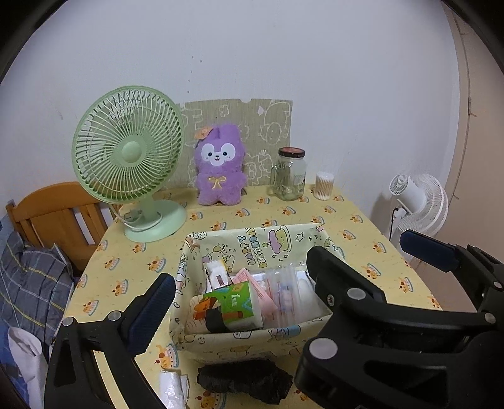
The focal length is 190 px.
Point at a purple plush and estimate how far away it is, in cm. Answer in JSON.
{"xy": [219, 154], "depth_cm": 47.8}
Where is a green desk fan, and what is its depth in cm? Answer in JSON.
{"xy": [128, 139], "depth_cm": 24.3}
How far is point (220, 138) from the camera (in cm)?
48.9
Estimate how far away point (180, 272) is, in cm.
19.9
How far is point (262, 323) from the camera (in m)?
0.160
